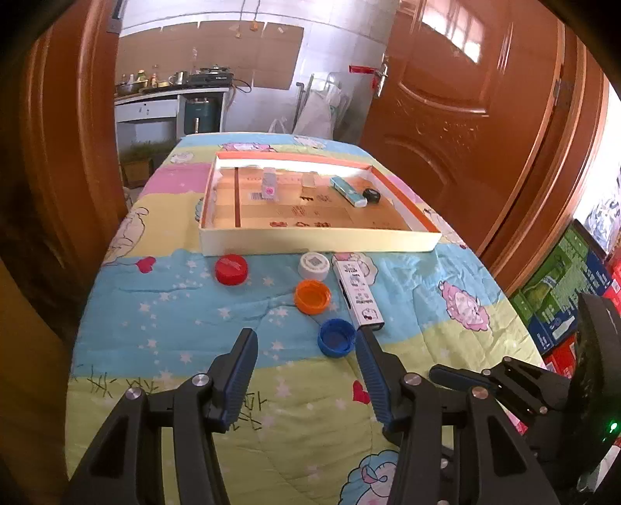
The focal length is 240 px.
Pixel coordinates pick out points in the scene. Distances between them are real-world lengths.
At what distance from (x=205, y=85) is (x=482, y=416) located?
1773mm

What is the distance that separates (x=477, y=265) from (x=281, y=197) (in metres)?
0.331

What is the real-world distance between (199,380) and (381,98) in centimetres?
121.3

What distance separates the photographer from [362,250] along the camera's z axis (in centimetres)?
27.0

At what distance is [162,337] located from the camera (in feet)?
0.491

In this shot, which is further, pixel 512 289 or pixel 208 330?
pixel 512 289

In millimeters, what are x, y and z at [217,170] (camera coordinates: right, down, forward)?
(-150, -167, 349)

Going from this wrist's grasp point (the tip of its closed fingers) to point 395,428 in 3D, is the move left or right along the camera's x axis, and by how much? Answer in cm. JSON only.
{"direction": "right", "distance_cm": 2.9}

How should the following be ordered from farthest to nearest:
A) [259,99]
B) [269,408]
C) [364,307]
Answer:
[259,99], [364,307], [269,408]

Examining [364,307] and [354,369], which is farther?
[364,307]

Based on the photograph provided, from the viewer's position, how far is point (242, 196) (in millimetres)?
301

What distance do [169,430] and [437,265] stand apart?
337 mm

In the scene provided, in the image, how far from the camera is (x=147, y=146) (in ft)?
4.600

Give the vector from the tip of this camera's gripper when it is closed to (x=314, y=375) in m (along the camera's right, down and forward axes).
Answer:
(0.004, 0.040, 0.030)

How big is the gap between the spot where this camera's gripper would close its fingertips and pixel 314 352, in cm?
5.2

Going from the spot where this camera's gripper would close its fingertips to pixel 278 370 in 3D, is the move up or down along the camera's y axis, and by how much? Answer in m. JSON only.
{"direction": "down", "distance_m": 0.035}

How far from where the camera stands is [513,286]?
498mm

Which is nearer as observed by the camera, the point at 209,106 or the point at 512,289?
the point at 512,289

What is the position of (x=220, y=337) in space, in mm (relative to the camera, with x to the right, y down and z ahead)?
(-66, 49, 165)

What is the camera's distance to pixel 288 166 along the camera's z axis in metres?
0.395

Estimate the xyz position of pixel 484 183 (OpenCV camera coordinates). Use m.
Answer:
(0.500, -0.249, 0.506)

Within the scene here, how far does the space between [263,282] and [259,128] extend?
6.750ft

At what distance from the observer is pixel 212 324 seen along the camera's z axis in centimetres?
17.0

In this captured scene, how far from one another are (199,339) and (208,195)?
6.98 inches

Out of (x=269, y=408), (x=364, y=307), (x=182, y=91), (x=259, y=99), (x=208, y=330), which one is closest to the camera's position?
(x=269, y=408)

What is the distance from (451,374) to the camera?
149 mm

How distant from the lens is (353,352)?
0.180 metres
